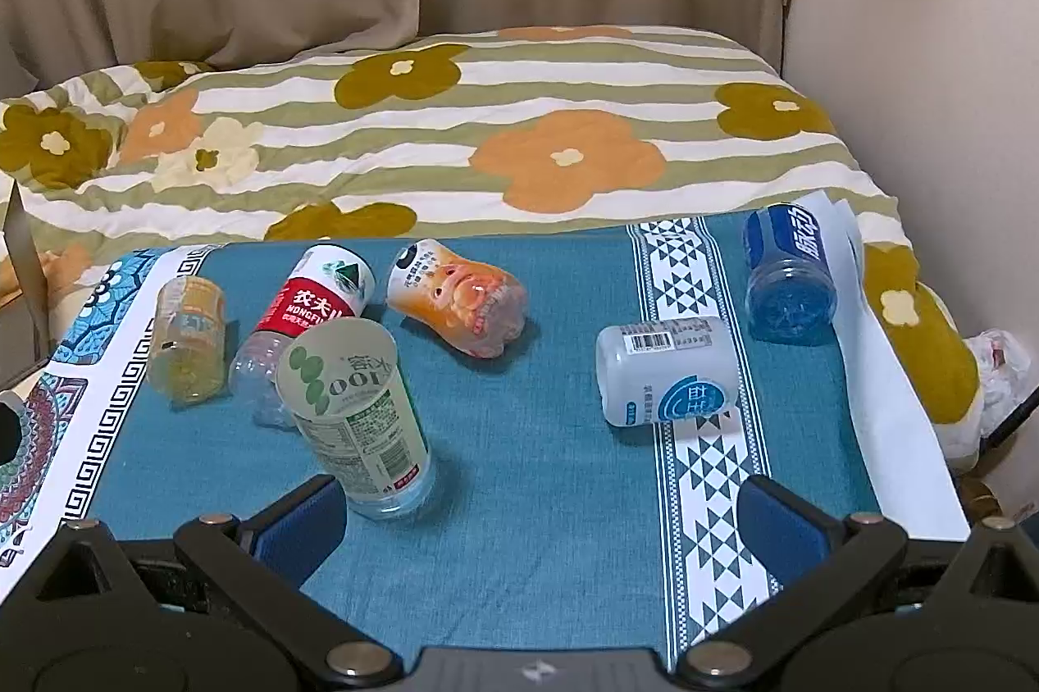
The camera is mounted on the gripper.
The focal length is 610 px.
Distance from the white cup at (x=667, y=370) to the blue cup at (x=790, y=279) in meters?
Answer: 0.119 m
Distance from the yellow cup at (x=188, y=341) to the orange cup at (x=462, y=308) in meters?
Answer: 0.193 m
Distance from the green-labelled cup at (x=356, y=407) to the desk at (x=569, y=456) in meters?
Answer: 0.143 m
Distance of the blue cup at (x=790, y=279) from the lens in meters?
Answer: 0.377 m
